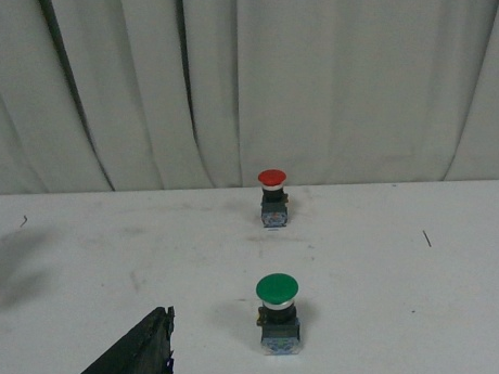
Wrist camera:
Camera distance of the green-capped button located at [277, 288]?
38.5 cm

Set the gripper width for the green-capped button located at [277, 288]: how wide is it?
3.7 cm

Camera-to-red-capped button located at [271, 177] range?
57.9 cm

